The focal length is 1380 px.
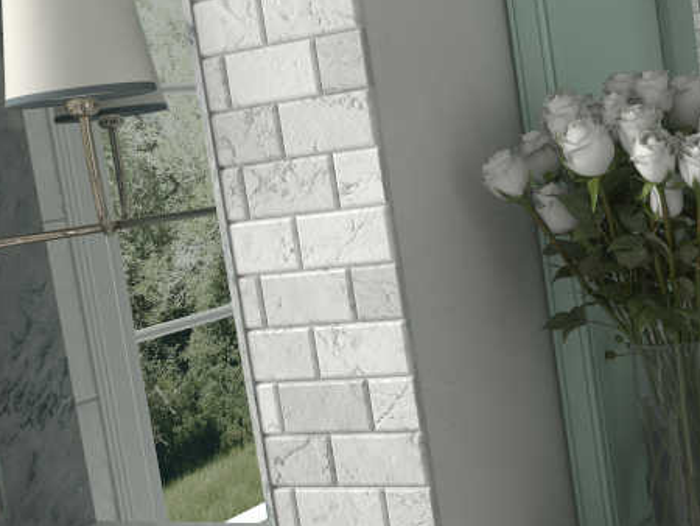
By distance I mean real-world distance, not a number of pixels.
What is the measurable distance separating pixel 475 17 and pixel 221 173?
390 millimetres

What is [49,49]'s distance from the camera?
1.68 metres

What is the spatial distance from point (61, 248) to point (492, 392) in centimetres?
74

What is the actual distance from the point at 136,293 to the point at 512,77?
2.10ft

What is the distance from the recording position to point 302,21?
1.61 m

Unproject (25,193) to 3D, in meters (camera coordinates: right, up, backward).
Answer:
(-0.49, 0.10, -2.16)

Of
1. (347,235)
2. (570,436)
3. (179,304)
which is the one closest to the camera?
(347,235)

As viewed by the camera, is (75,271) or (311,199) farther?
(75,271)

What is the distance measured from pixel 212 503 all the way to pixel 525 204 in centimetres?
70

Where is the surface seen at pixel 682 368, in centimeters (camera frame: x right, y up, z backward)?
(41, -13, -165)

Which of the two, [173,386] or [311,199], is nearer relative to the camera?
[311,199]

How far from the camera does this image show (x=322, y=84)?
5.28 feet

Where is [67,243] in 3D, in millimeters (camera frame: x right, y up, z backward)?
(-418, 29, -2129)

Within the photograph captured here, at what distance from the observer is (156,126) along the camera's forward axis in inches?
78.7

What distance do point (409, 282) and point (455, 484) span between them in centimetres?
26

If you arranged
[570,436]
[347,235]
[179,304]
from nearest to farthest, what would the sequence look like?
[347,235], [570,436], [179,304]

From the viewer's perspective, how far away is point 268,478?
1.74 metres

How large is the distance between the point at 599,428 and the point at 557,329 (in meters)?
0.24

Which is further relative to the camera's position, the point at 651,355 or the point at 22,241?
the point at 22,241

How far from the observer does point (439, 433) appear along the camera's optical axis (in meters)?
1.64

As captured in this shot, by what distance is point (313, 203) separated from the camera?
1642 mm

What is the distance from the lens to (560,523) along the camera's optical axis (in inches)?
74.2

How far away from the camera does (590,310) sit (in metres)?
1.87
